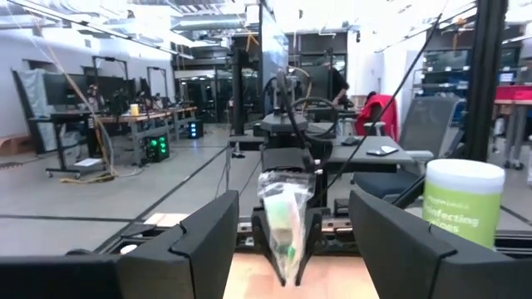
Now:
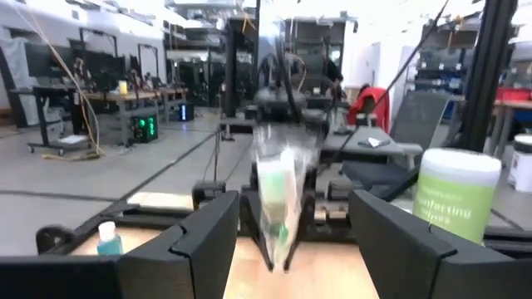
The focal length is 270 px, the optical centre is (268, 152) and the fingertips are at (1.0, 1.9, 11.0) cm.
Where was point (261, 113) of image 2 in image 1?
[267, 136]
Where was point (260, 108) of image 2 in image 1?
[266, 132]
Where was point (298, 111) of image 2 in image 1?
[301, 134]
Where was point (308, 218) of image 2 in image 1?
[316, 234]
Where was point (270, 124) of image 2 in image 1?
[275, 149]
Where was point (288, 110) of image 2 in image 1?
[292, 133]
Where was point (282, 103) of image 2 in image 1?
[286, 127]
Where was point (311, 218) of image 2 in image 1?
[319, 235]
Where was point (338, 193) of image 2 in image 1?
[344, 211]
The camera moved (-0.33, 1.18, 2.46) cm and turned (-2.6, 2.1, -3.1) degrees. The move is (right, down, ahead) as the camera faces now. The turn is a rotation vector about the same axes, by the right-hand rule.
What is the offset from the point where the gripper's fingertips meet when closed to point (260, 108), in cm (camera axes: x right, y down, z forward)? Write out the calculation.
Same point in image 1: (266, 132)
Lens distortion: small, but the point shifts too little to triangulate reliably
Depth by eye: about 33.5 cm
Right of the camera = (x - centre x) * depth / focal length = (260 - 268) * 33.5 / 270 = -1.0 cm
Down from the camera = (y - centre y) * depth / focal length = (108 - 152) * 33.5 / 270 = -5.5 cm
From the fingertips = (right, down, depth) - fingertips = (-1.0, -5.5, 33.5) - (1.0, 1.9, 11.0) = (-2.0, -7.4, 22.5) cm
Between the fingers? no
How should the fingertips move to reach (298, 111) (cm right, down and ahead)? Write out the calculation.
Same point in image 1: (301, 134)
Lens distortion: small
With the camera's turn undone = (301, 134) rotated by (2.6, -2.1, 3.1) degrees = (292, 123)
Parallax in y = 123 - 111 = 12 px
Pixels from centre = 123 - 152 = -29 px
Depth = (focal length * move down - pixels from centre * move ahead) / parallax = (270 * 1.18 - (-29) * 2.46) / 12 = (318.6 - (-71.34)) / 12 = 389.94 / 12 = 32.5 cm
Right of the camera = (x - centre x) * depth / focal length = (298 - 268) * 32.5 / 270 = 3.6 cm
Down from the camera = (y - centre y) * depth / focal length = (111 - 152) * 32.5 / 270 = -4.9 cm
From the fingertips = (right, down, depth) - fingertips = (3.6, -4.9, 32.5) - (1.0, 1.9, 11.0) = (2.6, -6.8, 21.5) cm
Between the fingers? no
